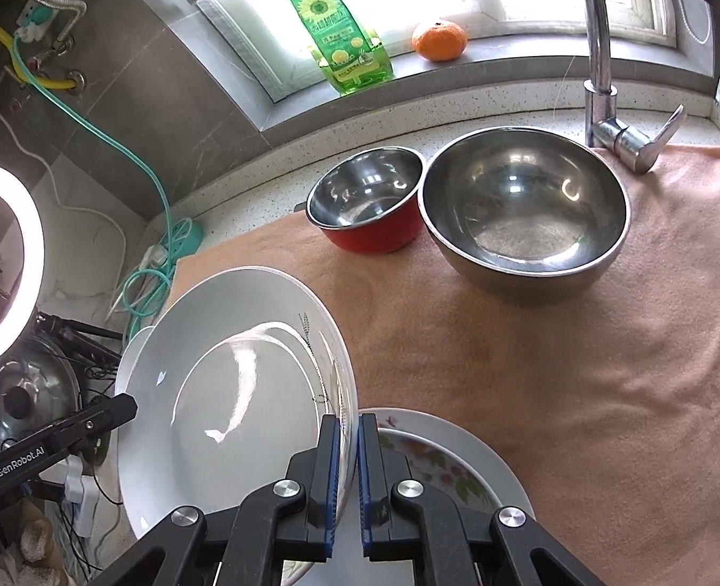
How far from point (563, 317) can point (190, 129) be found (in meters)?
0.56

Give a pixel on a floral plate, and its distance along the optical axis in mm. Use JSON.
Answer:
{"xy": [454, 477], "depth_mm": 153}

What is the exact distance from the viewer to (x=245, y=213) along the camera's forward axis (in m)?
0.51

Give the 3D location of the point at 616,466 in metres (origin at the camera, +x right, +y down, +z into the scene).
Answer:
(0.165, 0.100, 0.138)

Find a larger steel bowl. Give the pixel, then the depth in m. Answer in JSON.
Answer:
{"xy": [522, 219], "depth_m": 0.222}

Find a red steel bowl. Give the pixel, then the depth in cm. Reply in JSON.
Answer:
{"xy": [367, 208], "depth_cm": 31.3}

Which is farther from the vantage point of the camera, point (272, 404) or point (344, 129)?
point (344, 129)

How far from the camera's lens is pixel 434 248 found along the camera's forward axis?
0.903 ft

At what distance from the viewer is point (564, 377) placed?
0.600 feet

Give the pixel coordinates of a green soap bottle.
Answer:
(340, 37)

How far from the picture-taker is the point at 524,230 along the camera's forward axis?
219 mm

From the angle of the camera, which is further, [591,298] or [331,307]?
[331,307]

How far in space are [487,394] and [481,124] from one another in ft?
1.23

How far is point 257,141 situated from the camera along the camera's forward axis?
47.3 cm

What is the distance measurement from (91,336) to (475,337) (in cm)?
58.1

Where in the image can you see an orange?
(439,40)

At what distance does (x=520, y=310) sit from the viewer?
0.22 meters

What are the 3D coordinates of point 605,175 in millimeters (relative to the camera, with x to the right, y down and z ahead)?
(169, -88, 172)

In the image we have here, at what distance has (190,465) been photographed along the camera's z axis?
0.535 feet

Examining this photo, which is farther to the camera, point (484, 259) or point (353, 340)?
point (353, 340)

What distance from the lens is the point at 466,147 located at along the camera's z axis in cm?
22.9

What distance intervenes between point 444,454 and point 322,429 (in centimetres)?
8.8

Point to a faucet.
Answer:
[607,74]
